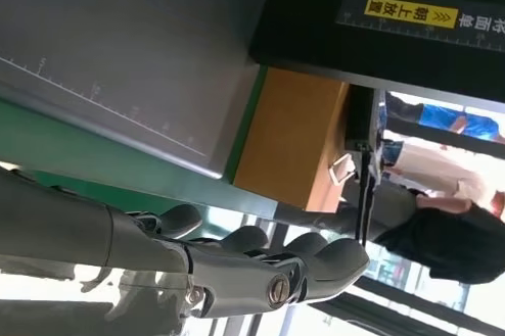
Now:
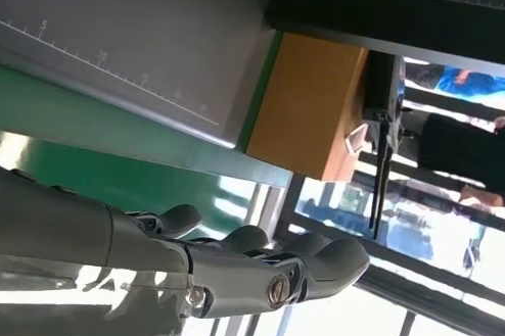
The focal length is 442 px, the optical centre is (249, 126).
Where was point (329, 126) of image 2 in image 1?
[313, 156]
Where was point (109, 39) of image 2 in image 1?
[102, 74]
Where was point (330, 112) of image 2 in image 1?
[314, 143]
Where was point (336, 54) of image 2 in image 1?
[318, 88]
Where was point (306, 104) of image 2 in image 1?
[290, 136]
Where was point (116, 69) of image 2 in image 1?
[107, 103]
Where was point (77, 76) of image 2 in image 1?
[71, 109]
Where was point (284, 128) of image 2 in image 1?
[270, 159]
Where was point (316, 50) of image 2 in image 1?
[299, 84]
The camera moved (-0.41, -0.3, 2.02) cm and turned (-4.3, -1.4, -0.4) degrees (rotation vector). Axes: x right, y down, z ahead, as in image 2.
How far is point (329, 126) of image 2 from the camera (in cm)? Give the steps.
Same point in image 1: (313, 156)
Lens distortion: small
Without the rotation = (313, 156) rotated by (4.3, 1.4, 0.4) degrees = (324, 123)
Shift in x = 324 − 329 = -5 px, too small to triangulate
Depth ≈ 57.5 cm
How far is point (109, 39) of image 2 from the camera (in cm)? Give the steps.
Same point in image 1: (102, 74)
Lens distortion: small
Without the rotation = (102, 74) rotated by (4.3, 1.4, 0.4) degrees = (113, 40)
Shift in x = 113 − 109 = 4 px, too small to triangulate
Depth ≈ 29.0 cm
